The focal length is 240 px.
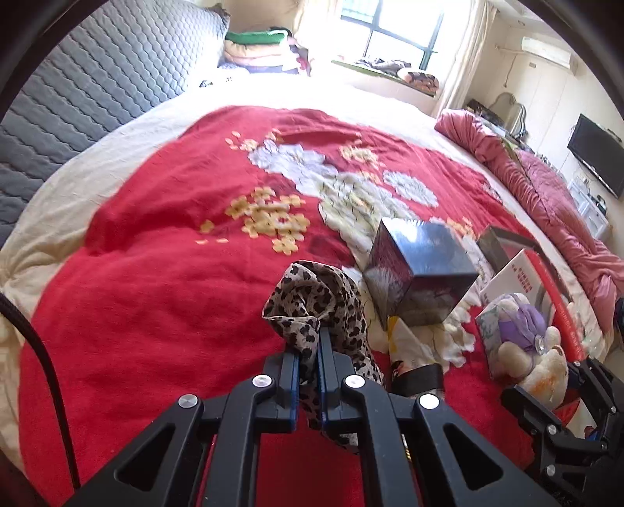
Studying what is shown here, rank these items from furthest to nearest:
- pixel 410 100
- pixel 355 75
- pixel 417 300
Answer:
1. pixel 410 100
2. pixel 355 75
3. pixel 417 300

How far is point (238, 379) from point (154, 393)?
0.200 feet

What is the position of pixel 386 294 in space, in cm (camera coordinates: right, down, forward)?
(6.5, 1.8, 19.7)

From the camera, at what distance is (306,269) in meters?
0.12

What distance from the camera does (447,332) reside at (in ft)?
0.67

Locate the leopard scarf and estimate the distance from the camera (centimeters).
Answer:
[320,300], 11.8 centimeters

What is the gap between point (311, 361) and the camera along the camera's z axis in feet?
0.32

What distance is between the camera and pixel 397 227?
0.640 ft

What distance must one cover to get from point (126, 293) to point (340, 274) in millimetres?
160

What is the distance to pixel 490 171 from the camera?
0.77m

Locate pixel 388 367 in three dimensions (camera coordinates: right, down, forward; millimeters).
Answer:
(63, 76, 174)

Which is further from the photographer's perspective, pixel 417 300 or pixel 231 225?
pixel 231 225

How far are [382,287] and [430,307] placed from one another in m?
0.05

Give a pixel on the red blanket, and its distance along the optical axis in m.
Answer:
(155, 281), 0.162 m

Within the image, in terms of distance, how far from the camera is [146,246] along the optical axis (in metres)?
0.19

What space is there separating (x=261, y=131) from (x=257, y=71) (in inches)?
51.39

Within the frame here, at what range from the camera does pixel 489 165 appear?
759 millimetres

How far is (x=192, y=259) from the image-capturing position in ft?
0.61

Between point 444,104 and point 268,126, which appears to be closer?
point 268,126
